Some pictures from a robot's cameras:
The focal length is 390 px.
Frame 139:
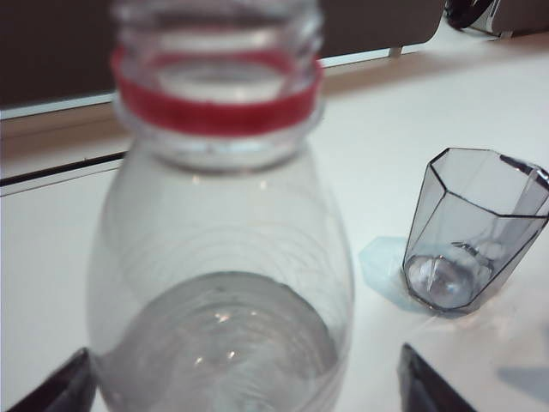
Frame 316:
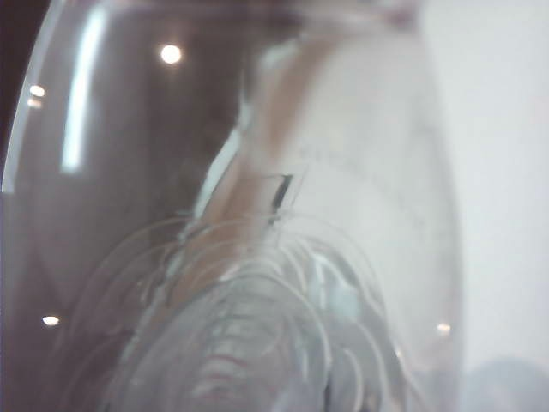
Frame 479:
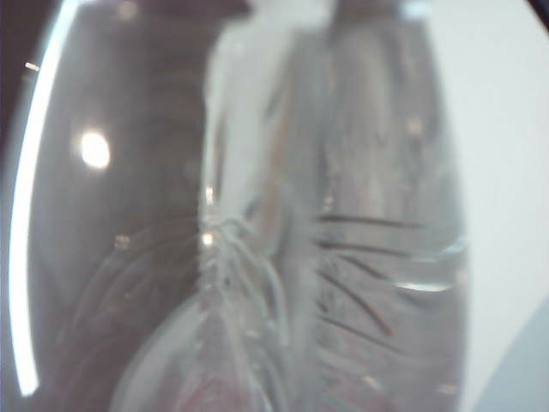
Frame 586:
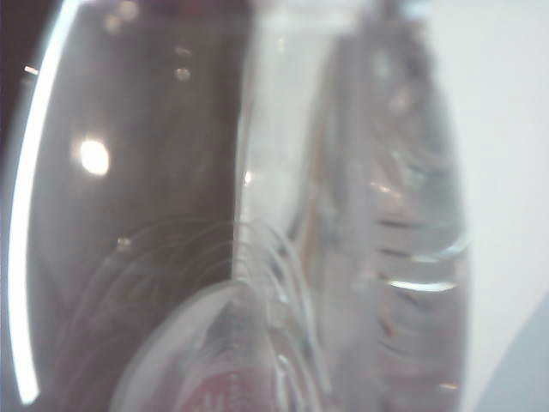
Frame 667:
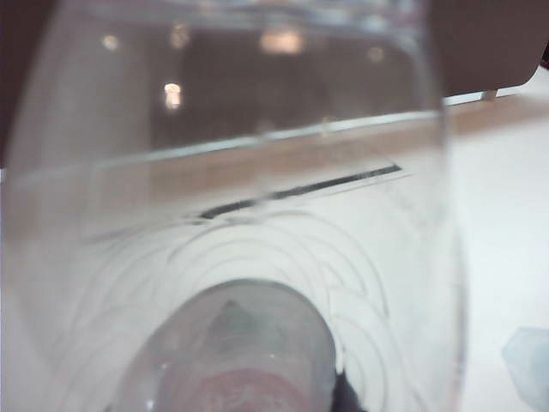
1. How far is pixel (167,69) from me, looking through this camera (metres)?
0.468 m
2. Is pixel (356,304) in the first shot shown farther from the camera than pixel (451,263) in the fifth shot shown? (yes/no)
no
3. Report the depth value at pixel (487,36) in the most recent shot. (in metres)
0.591 m
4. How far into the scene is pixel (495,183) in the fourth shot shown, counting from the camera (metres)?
0.187 m
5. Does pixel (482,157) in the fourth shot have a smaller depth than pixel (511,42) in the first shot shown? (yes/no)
yes
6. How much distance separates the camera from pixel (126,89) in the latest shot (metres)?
0.451 m
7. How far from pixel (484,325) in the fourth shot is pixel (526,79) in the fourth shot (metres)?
0.120 m
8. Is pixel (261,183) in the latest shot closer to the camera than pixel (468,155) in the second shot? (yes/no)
no
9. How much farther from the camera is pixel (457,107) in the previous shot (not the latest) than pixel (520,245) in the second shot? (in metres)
0.028 m
